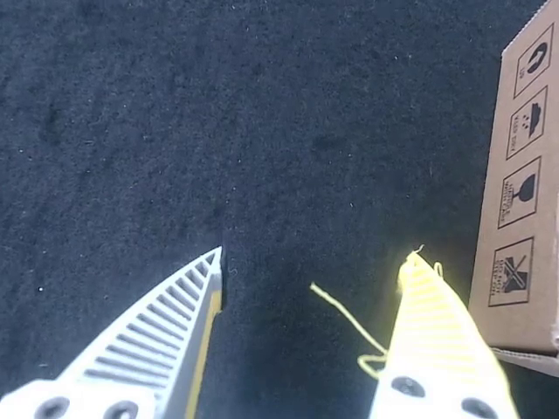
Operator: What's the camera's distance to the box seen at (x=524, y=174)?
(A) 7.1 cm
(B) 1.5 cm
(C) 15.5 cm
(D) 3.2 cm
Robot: (C) 15.5 cm
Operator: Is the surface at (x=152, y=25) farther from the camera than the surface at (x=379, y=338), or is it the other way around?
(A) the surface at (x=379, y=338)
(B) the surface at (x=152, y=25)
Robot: (B) the surface at (x=152, y=25)
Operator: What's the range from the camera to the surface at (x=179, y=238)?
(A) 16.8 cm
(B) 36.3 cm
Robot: (A) 16.8 cm
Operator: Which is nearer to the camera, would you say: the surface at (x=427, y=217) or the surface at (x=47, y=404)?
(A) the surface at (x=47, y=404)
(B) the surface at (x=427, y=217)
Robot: (A) the surface at (x=47, y=404)
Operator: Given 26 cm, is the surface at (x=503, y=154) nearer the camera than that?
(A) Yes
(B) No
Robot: (A) Yes
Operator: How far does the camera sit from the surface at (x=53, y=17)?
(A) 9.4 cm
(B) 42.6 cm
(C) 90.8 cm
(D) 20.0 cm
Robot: (D) 20.0 cm
